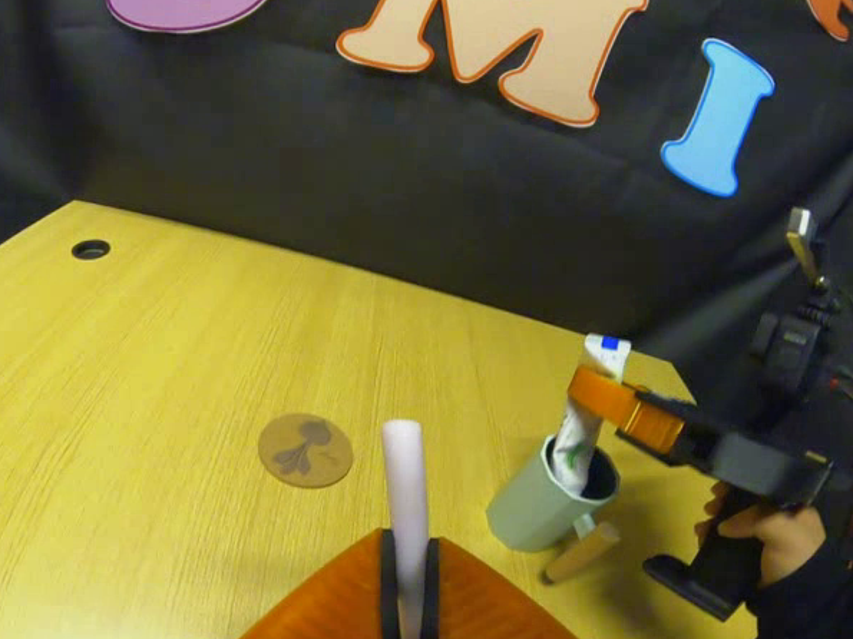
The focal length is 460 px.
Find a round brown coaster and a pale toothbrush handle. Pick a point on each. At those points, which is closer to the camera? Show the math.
Round brown coaster: pixel (306, 452), depth ≈ 36.7 cm
Pale toothbrush handle: pixel (406, 489), depth ≈ 13.2 cm
Compare the depths: 13.2 < 36.7
Closer: pale toothbrush handle
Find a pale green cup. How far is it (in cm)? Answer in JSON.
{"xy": [535, 512], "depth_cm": 31.9}
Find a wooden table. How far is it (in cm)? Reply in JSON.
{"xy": [73, 400], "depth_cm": 32.2}
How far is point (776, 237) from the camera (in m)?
0.588
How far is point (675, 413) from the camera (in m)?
0.244
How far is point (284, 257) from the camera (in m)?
0.630
